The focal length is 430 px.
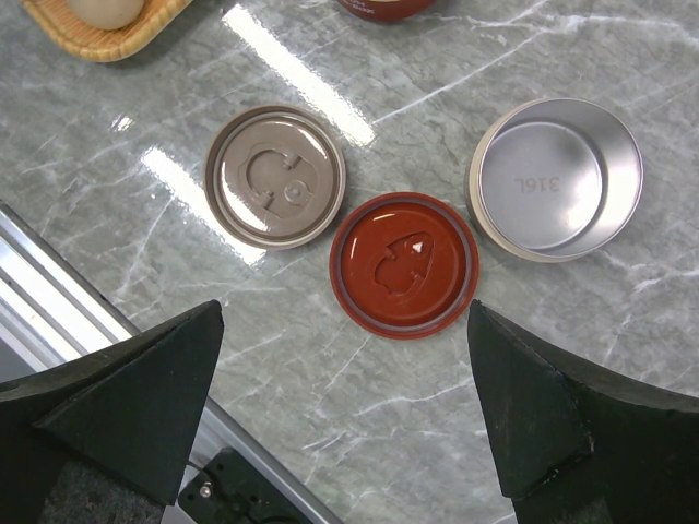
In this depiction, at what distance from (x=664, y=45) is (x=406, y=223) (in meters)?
0.243

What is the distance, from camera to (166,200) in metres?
0.370

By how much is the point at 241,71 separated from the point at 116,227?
0.174 metres

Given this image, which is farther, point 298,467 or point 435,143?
point 298,467

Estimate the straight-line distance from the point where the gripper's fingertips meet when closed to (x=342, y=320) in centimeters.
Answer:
21.8

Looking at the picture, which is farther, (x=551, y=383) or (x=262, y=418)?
(x=262, y=418)

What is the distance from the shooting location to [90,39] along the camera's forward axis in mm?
345

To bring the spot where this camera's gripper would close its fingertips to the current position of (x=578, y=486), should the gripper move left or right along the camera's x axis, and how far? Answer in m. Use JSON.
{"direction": "right", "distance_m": 0.044}

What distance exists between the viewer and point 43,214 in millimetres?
379

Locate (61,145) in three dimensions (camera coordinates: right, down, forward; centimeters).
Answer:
(-26.1, -10.0, 37.4)

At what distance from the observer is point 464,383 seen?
361 mm

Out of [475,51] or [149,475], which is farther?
[475,51]

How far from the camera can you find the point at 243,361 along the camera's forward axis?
1.227 feet

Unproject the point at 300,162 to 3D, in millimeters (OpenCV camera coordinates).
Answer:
(-47, -80, 354)

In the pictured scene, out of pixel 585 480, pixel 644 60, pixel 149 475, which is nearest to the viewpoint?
pixel 585 480

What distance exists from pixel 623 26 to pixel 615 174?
4.80 inches

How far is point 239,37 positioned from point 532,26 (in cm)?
23.8

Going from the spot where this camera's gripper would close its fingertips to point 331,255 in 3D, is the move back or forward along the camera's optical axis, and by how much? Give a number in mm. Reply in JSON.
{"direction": "forward", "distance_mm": 195}

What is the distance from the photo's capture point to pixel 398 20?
345mm

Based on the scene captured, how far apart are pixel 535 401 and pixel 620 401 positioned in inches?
1.05

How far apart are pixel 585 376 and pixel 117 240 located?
0.391 meters

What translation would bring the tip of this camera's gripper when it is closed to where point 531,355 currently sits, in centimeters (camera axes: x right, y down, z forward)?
(4.4, 0.3, -5.4)

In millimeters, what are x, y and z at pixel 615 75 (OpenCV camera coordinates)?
(204, -145, 335)

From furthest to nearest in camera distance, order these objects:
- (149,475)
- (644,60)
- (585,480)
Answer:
(644,60) > (149,475) > (585,480)

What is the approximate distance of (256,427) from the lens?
37.7 cm

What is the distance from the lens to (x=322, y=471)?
1.231ft

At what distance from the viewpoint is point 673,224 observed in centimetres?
34.0
